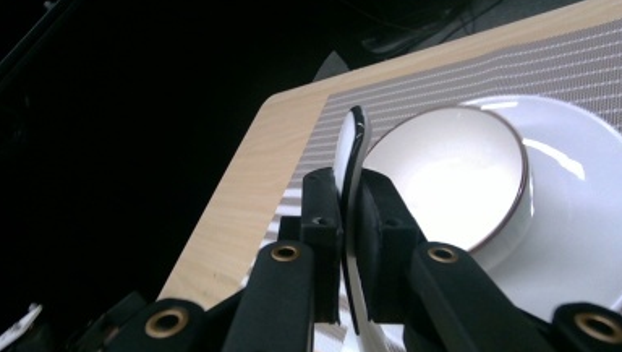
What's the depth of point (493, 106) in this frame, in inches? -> I'd estimate 11.0 inches.
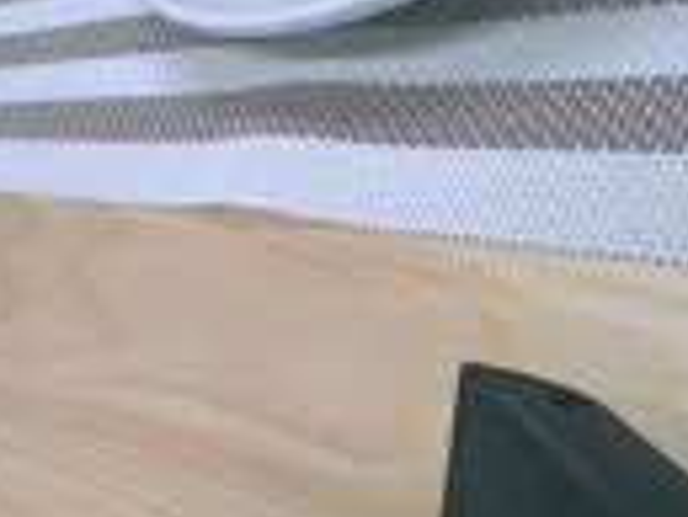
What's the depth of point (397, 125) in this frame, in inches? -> I'd estimate 7.7 inches.
